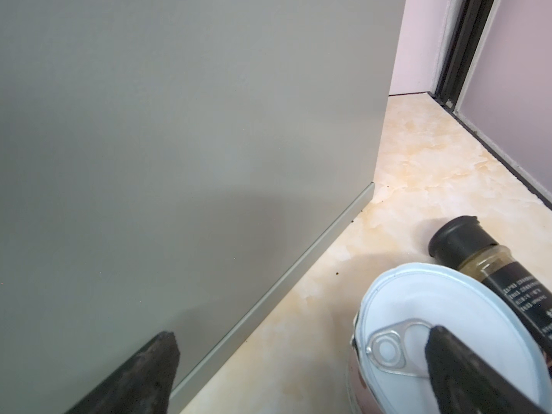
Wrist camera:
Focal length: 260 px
**The spot at x=387, y=344 is it farther from camera than the spot at x=275, y=331? Answer yes or no.**
no

**The spot at x=351, y=49 — depth? Roughly is fine.**
about 0.13 meters

**How far from the camera would you say the spot at x=217, y=359 is? Roughly is fine.**
about 0.16 meters

**The spot at x=450, y=222 closer than 0.3 meters to the lens? Answer yes or no.**
yes

**Can you tell how far the spot at x=297, y=302 is from the camera? Roughly is fine.**
about 0.19 meters

